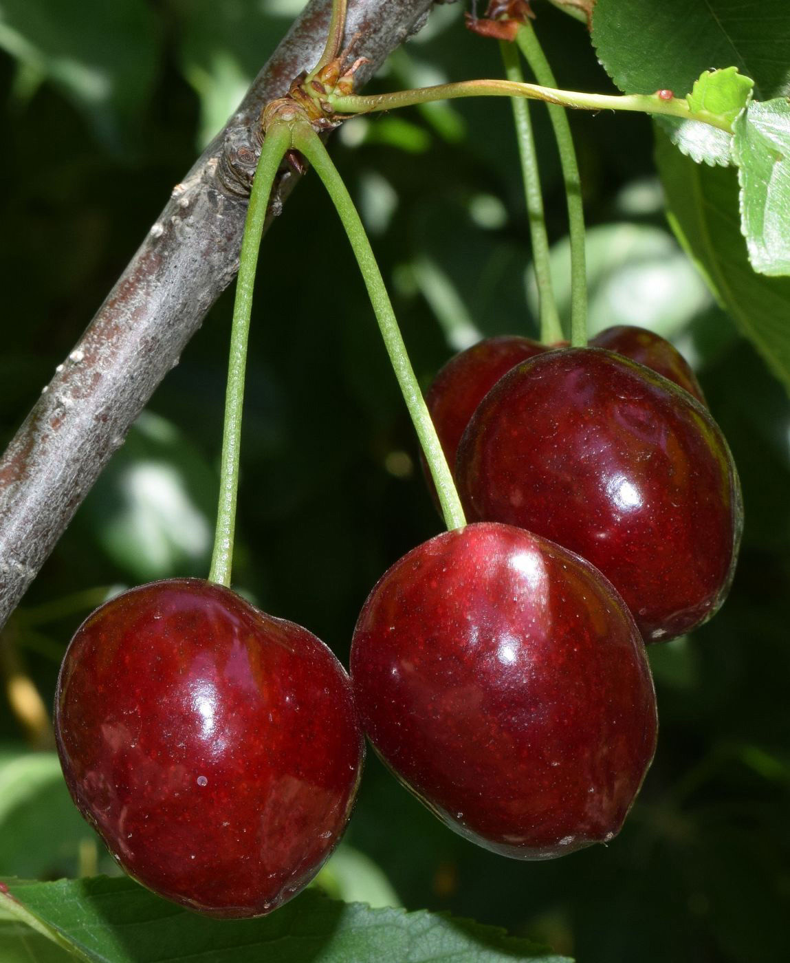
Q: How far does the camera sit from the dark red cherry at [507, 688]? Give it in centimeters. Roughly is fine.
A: 14
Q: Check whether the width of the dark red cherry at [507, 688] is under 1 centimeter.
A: no
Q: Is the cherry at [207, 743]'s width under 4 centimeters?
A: yes
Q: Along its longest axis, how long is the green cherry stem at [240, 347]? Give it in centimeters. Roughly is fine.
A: 4
